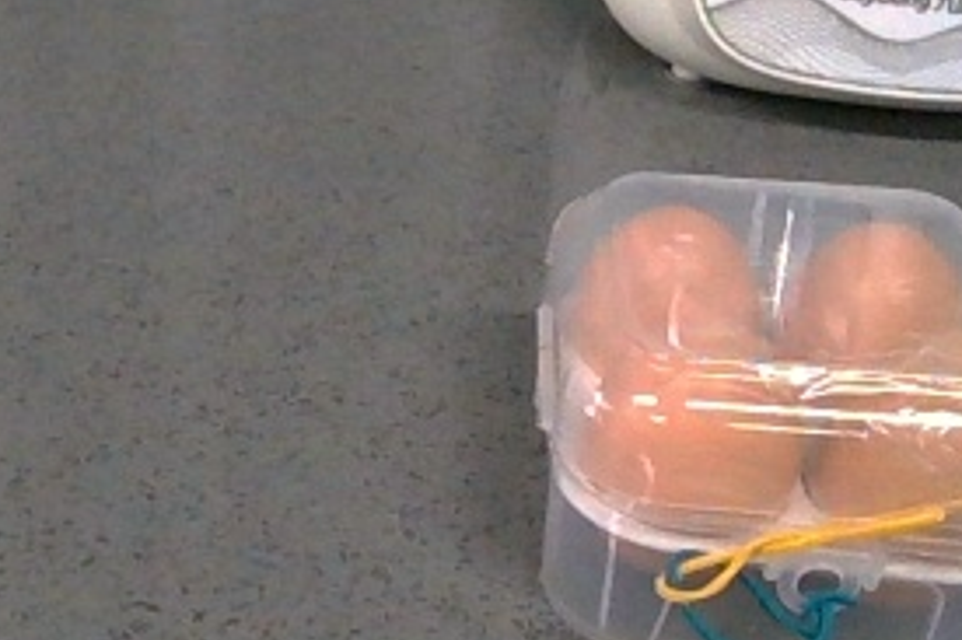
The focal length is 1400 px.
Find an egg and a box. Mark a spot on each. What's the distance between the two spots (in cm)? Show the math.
Egg: pixel (932, 428), depth: about 26.0 cm
Box: pixel (809, 382), depth: about 27.1 cm
Difference in the image plane: about 2.1 cm
Depth difference = 27.1 - 26.0 = 1.1 cm
Distance = sqrt(difference in the image plane^2 + depth difference^2) = sqrt(2.1^2 + 1.1^2) = 2.4 cm
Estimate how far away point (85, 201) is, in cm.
45.2
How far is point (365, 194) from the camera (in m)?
0.463
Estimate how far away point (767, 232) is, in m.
0.324
